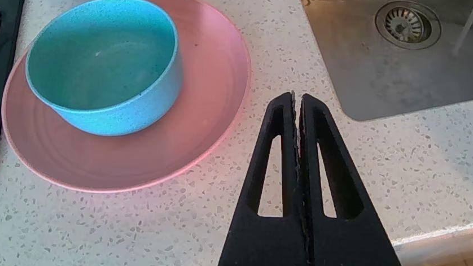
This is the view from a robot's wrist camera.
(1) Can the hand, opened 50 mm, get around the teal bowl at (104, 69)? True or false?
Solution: False.
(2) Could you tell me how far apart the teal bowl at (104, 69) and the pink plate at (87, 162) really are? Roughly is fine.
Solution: About 87 mm.
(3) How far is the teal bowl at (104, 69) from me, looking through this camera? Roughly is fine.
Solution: About 327 mm.
